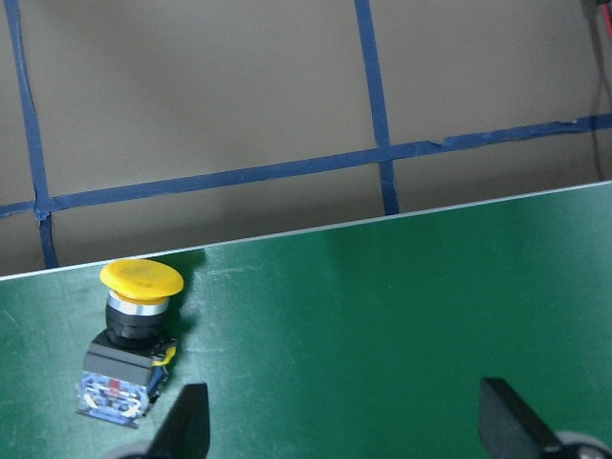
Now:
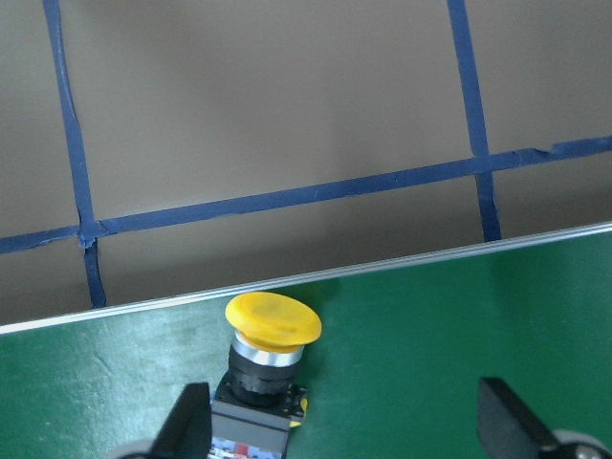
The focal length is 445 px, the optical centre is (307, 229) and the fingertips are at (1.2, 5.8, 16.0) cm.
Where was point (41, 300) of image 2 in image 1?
[1, 266]
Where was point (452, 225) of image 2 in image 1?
[358, 206]
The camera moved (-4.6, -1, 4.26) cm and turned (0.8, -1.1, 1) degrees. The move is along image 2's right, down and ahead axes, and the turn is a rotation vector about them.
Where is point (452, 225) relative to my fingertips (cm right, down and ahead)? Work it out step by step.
Same point in image 1: (358, 206)
Lens distortion: small
Without the rotation = (358, 206) rotated by (-0.8, 1.1, -1) degrees = (366, 211)
Shift in x = 366 - 452 = -86 px
Pixels from centre = 366 - 307 = 59 px
Depth = (focal length * move right - pixels from centre * move ahead) / shift = (445 * (-4.6) - 59 * 4.26) / (-86) = (-2047 - 251.34) / (-86) = -2298.34 / (-86) = 26.7 cm
Right of the camera = (x - centre x) * depth / focal length = (452 - 307) * 26.7 / 445 = 8.7 cm
Down from the camera = (y - centre y) * depth / focal length = (225 - 229) * 26.7 / 445 = -0.2 cm
Offset = (right, down, depth) - fingertips = (8.7, -0.2, 26.7) - (1.2, 5.8, 16.0) = (7.5, -6.0, 10.7) cm
Would closing now pinch that exact spot? no
